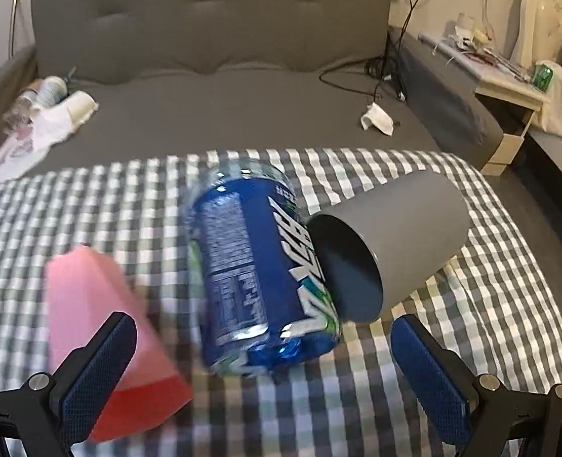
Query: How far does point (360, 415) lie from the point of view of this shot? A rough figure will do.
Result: 15 cm
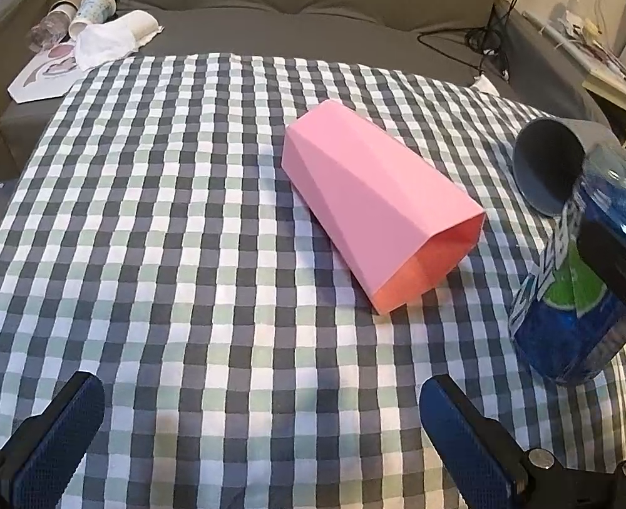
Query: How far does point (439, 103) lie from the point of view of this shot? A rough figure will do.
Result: 30 cm
